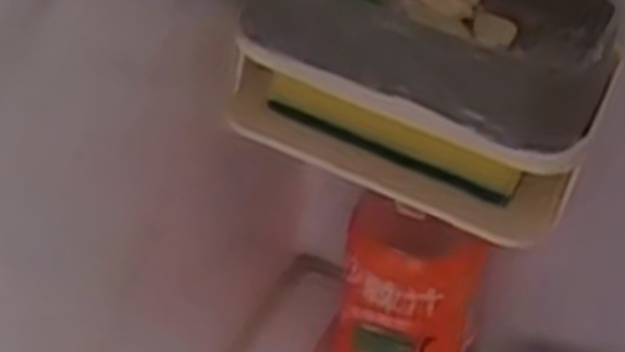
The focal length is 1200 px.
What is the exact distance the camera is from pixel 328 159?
44.3cm

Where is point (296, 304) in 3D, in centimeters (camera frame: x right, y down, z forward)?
(-0.8, 6.2, 59.0)

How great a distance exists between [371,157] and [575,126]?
83 millimetres

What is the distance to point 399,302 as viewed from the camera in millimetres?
502

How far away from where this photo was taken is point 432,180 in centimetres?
43.6

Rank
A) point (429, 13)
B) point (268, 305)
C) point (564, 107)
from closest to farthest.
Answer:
1. point (564, 107)
2. point (429, 13)
3. point (268, 305)

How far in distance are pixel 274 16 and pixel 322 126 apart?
2.39 inches

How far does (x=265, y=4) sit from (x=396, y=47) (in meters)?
0.05

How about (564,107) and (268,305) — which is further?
(268,305)

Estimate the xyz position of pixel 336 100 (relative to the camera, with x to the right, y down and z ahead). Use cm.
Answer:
(0.9, -2.7, 42.2)

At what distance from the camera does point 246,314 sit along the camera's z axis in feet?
1.89

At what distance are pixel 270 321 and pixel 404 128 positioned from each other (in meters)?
0.20

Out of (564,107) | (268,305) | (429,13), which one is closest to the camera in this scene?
(564,107)

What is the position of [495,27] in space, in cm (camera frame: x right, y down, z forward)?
(6.7, -5.5, 43.7)

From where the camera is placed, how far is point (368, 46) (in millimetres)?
389

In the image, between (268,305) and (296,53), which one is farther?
(268,305)

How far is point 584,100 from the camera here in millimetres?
384

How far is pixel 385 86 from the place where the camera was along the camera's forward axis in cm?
39.7

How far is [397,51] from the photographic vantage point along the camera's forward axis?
38.7 centimetres

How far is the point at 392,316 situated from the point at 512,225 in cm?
9.6

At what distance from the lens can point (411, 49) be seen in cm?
38.6

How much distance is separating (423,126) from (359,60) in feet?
0.11
